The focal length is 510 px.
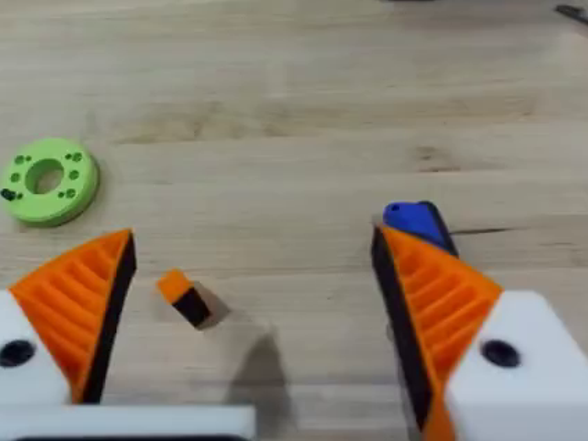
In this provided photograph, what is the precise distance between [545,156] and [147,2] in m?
0.44

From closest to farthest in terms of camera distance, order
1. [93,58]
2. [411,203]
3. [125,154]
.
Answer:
1. [411,203]
2. [125,154]
3. [93,58]

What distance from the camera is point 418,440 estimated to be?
15.04 inches

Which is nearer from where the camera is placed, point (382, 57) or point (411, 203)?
point (411, 203)

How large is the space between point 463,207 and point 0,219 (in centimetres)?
42.3

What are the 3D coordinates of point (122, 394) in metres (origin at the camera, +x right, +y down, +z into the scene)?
(-0.137, 0.139, 0.396)

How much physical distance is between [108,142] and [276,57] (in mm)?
192

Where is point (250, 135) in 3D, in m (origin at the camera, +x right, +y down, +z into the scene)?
(-0.043, -0.083, 0.486)

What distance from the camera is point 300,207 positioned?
455 millimetres

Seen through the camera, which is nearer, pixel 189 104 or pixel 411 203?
pixel 411 203

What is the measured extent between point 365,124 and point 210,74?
0.17 metres

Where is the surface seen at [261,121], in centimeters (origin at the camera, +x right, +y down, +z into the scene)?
(-3.2, -9.7, 49.2)

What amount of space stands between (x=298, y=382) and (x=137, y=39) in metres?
0.39

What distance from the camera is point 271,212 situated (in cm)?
45.4

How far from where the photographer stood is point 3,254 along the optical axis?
44.3 cm

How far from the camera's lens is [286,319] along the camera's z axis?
16.41 inches

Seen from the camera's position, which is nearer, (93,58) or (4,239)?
(4,239)

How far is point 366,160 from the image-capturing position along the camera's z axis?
472 mm

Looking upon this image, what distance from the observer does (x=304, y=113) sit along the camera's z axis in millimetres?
494

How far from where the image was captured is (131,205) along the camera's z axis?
459mm

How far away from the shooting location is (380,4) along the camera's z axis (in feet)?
1.79

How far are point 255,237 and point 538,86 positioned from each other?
0.30m

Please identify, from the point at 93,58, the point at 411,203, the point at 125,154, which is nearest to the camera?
the point at 411,203
